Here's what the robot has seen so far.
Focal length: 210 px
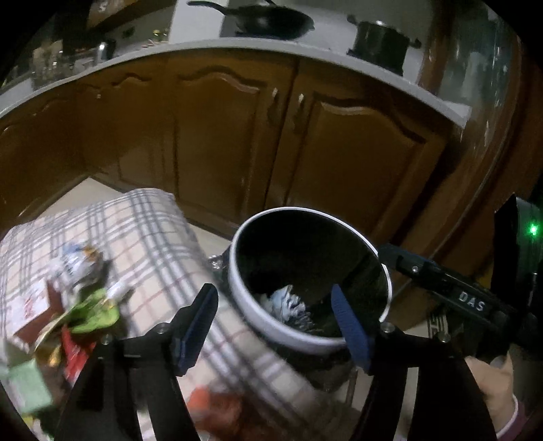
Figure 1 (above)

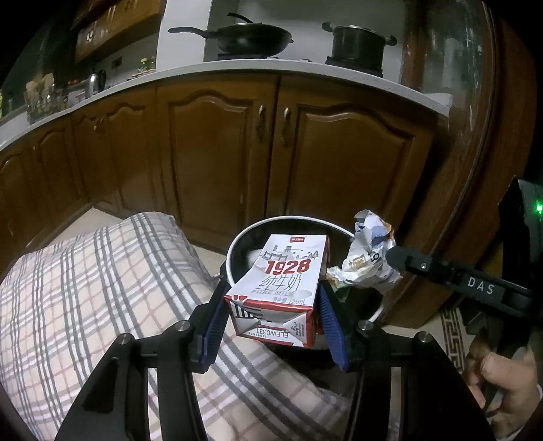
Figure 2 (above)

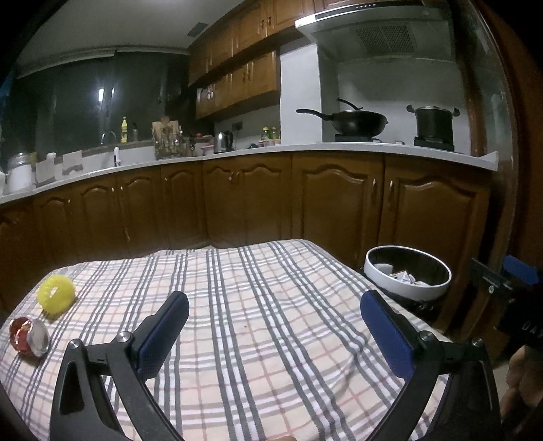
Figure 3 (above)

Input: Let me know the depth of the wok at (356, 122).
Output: 82.2 cm
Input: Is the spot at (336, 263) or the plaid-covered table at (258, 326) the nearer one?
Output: the plaid-covered table at (258, 326)
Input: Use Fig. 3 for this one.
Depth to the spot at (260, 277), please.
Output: 37.8 cm
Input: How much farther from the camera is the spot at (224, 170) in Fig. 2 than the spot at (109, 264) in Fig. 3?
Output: 20.5 cm
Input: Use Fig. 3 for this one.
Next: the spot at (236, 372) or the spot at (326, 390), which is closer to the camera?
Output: the spot at (326, 390)
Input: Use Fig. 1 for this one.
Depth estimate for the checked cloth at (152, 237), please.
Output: 21.7 cm
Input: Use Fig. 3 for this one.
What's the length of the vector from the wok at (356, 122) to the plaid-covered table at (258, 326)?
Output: 92.0 cm
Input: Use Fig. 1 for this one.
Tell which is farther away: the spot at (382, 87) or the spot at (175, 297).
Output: the spot at (382, 87)
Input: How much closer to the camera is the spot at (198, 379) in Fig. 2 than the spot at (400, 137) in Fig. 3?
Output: 88.5 cm
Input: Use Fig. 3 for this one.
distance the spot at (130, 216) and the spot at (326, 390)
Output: 133.5 cm
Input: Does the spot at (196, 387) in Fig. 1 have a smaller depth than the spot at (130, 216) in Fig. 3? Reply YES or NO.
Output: YES
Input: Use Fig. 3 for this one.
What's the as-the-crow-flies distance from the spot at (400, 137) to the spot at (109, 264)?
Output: 143.0 cm
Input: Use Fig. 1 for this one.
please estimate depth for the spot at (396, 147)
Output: 39.1 cm
